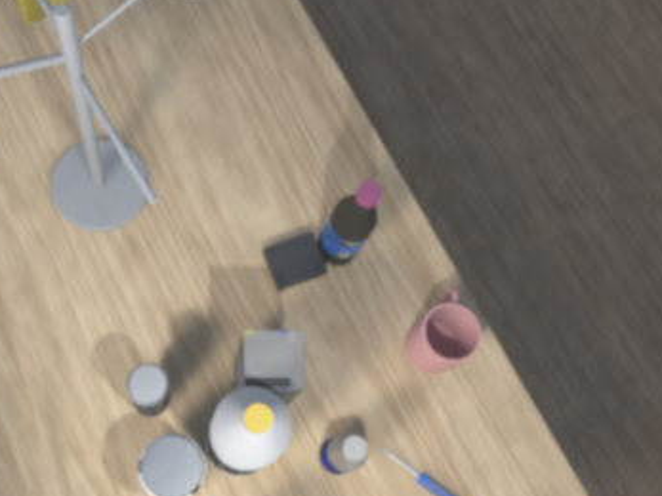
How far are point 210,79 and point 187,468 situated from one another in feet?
1.99

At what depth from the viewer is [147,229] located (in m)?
1.28

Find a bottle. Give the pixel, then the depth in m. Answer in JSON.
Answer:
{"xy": [248, 432], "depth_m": 0.931}

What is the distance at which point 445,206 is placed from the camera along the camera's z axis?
2.34 m

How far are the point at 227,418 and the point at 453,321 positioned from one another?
428 mm

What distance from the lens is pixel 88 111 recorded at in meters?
1.03

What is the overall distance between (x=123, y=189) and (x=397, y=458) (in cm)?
53.9

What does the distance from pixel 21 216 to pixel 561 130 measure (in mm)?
1627

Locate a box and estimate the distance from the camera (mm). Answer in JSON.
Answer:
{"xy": [269, 363], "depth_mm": 1044}

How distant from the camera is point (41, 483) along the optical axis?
3.792ft

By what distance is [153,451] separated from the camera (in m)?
1.05

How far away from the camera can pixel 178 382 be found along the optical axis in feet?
4.02

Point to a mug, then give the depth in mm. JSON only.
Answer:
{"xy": [443, 336], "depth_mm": 1303}

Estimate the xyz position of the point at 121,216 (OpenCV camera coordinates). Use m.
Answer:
(-0.301, -0.045, 1.264)

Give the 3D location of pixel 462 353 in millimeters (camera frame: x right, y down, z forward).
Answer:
(180, 146, 1265)

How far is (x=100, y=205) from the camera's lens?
126.4cm

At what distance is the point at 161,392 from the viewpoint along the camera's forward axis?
1.08 m
